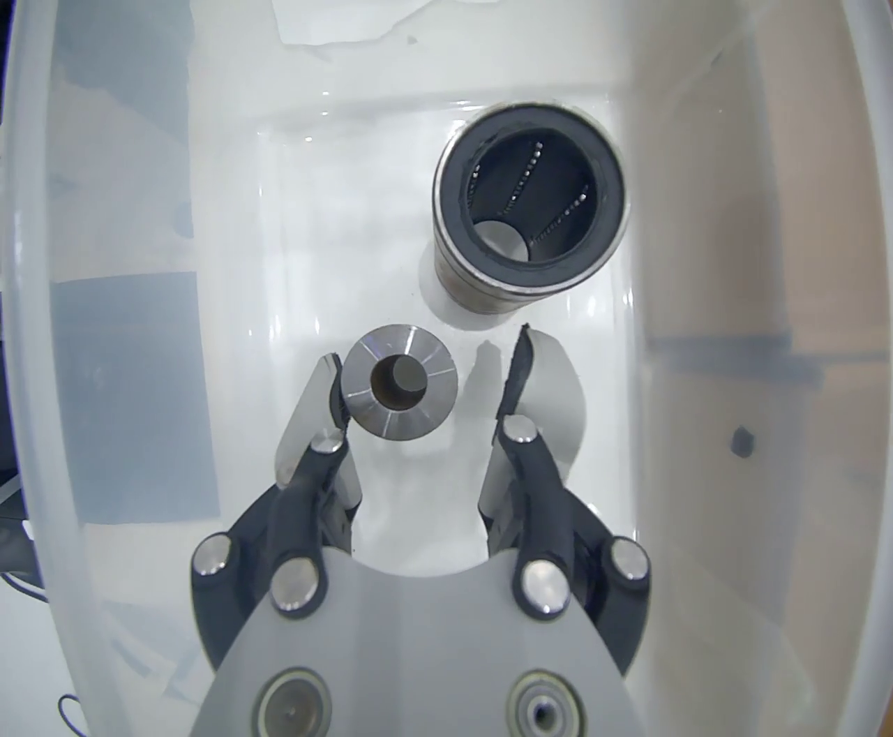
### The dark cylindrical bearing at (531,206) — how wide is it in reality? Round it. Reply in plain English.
Best guess: 2 in.

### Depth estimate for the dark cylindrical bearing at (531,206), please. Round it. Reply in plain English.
It's 5 in away.

